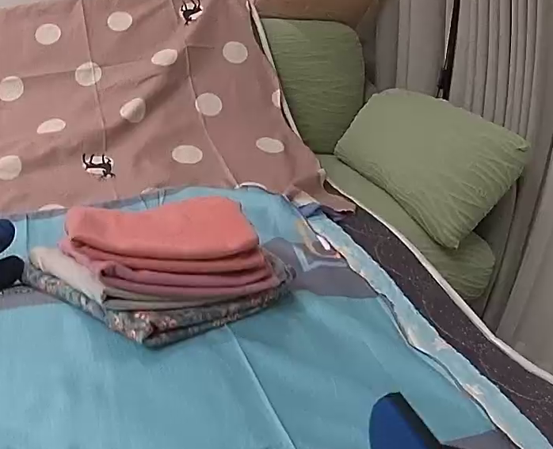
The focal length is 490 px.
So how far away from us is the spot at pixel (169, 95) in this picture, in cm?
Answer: 115.3 cm
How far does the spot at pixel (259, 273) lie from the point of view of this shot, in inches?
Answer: 19.5 in
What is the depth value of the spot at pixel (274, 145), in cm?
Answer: 114.5 cm
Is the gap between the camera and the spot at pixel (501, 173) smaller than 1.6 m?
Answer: yes
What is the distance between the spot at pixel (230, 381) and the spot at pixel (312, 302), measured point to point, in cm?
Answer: 18.8 cm
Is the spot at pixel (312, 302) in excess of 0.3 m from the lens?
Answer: yes
